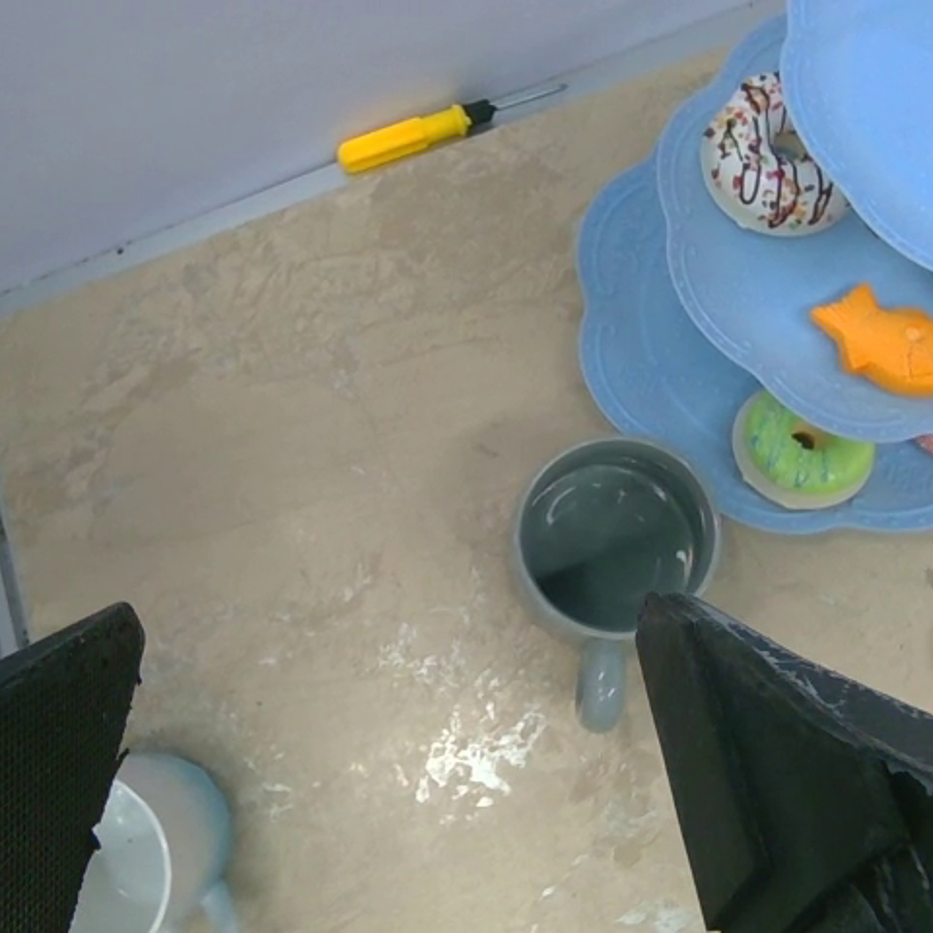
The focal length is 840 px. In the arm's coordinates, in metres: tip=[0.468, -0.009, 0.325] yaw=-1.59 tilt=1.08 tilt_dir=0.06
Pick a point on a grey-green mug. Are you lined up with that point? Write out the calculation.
Grey-green mug: at (613, 516)
Spot straight below the gripper: (505, 663)
Gap right in the picture ~ 0.058 m
Gap up in the picture ~ 0.075 m
Picture right, in the arm's axes = (cos(yaw), sin(yaw)) = (cos(-1.59), sin(-1.59)) = (-0.019, -1.000)
Picture up, in the arm's axes = (-sin(yaw), cos(yaw)) = (1.000, -0.019)
Move = gap right * picture right + gap up * picture up = 0.058 * (-0.019, -1.000) + 0.075 * (1.000, -0.019) = (0.074, -0.059) m
Goal = tip + move = (0.468, -0.009) + (0.074, -0.059) = (0.542, -0.068) m
Length of the move = sqrt(0.074**2 + (-0.059)**2) = 0.095 m
Lined up (within 0.02 m)? 0.095 >= 0.02, so no
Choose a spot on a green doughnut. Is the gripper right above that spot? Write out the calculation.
Green doughnut: at (807, 467)
Spot straight below the gripper: (505, 663)
Gap right in the picture ~ 0.150 m
Gap up in the picture ~ 0.092 m
Picture right, in the arm's axes = (cos(yaw), sin(yaw)) = (cos(-1.59), sin(-1.59)) = (-0.019, -1.000)
Picture up, in the arm's axes = (-sin(yaw), cos(yaw)) = (1.000, -0.019)
Move = gap right * picture right + gap up * picture up = 0.150 * (-0.019, -1.000) + 0.092 * (1.000, -0.019) = (0.089, -0.152) m
Goal = tip + move = (0.468, -0.009) + (0.089, -0.152) = (0.557, -0.161) m
Length of the move = sqrt(0.089**2 + (-0.152)**2) = 0.176 m
Lined up (within 0.02 m)? 0.176 >= 0.02, so no
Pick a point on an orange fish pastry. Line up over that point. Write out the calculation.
Orange fish pastry: at (904, 350)
Spot straight below the gripper: (505, 663)
Gap right in the picture ~ 0.170 m
Gap up in the picture ~ 0.120 m
Picture right, in the arm's axes = (cos(yaw), sin(yaw)) = (cos(-1.59), sin(-1.59)) = (-0.019, -1.000)
Picture up, in the arm's axes = (-sin(yaw), cos(yaw)) = (1.000, -0.019)
Move = gap right * picture right + gap up * picture up = 0.170 * (-0.019, -1.000) + 0.120 * (1.000, -0.019) = (0.117, -0.172) m
Goal = tip + move = (0.468, -0.009) + (0.117, -0.172) = (0.585, -0.181) m
Length of the move = sqrt(0.117**2 + (-0.172)**2) = 0.208 m
Already lined up (within 0.02 m)? 0.208 >= 0.02, so no
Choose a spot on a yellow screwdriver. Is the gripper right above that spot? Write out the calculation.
Yellow screwdriver: at (413, 135)
Spot straight below the gripper: (505, 663)
Gap right in the picture ~ -0.053 m
Gap up in the picture ~ 0.317 m
Picture right, in the arm's axes = (cos(yaw), sin(yaw)) = (cos(-1.59), sin(-1.59)) = (-0.019, -1.000)
Picture up, in the arm's axes = (-sin(yaw), cos(yaw)) = (1.000, -0.019)
Move = gap right * picture right + gap up * picture up = -0.053 * (-0.019, -1.000) + 0.317 * (1.000, -0.019) = (0.318, 0.047) m
Goal = tip + move = (0.468, -0.009) + (0.318, 0.047) = (0.786, 0.038) m
Length of the move = sqrt(0.318**2 + 0.047**2) = 0.321 m
Lined up (within 0.02 m)? 0.321 >= 0.02, so no
